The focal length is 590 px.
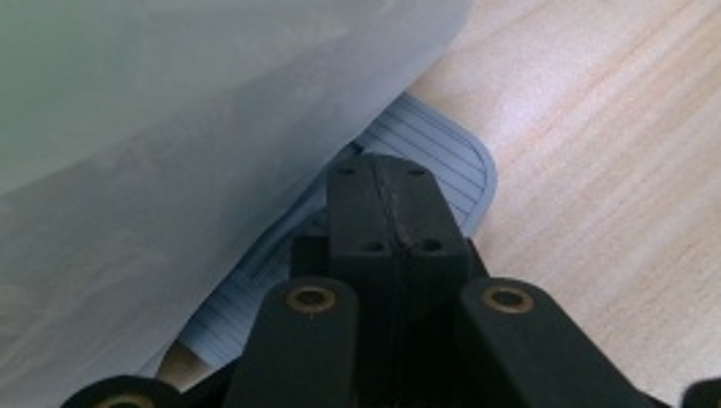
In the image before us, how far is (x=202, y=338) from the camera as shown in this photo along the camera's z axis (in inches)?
3.58

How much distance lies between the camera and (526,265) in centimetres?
12.3

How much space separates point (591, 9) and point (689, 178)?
2.09 inches

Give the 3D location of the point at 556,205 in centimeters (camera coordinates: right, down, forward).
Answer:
(4.2, 0.0, 12.9)

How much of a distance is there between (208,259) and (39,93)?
47 millimetres

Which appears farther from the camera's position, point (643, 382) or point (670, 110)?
point (670, 110)

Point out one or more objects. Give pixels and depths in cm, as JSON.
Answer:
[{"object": "grey pedal", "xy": [401, 145], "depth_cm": 11.1}]

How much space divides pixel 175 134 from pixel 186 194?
0.39 inches

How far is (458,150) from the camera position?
10.8cm

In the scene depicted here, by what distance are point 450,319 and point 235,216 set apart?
3.2 cm

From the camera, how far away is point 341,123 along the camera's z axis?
0.277ft

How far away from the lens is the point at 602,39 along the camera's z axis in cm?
15.0

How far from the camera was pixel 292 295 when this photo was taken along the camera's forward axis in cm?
7.0

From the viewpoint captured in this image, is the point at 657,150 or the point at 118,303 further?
the point at 657,150

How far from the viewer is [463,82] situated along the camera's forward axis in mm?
148

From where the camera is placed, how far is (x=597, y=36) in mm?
150

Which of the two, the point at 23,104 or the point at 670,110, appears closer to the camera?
the point at 23,104

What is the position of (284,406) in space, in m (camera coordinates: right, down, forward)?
(-0.007, 0.018, 0.054)
